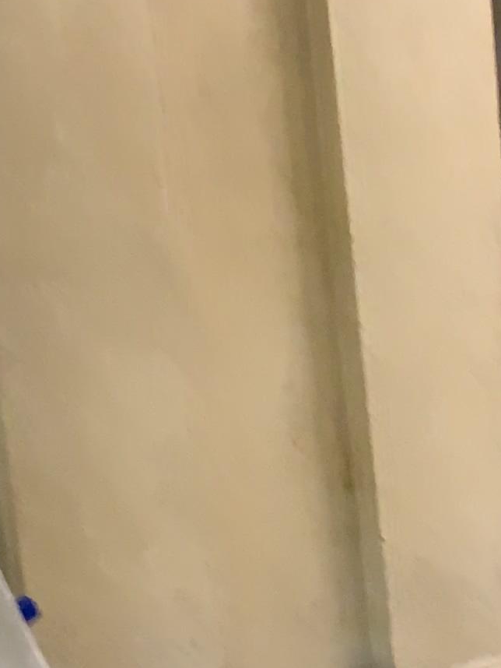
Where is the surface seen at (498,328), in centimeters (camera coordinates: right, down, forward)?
(75, -1, 381)

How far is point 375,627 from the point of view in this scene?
3665mm

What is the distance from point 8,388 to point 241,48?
1168 millimetres

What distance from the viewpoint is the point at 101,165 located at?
3.18 m

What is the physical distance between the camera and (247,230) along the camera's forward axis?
11.4 feet

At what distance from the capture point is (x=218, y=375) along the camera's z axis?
3411mm

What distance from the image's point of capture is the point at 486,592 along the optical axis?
3.77m

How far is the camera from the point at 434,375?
12.0 feet

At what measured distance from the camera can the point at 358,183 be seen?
3.54m

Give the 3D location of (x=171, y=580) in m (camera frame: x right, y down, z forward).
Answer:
(-0.21, 0.66, 3.28)

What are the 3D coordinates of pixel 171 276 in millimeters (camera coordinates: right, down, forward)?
(-210, -151, 3314)

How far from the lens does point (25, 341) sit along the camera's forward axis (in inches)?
120

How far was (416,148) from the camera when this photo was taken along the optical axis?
3640 mm
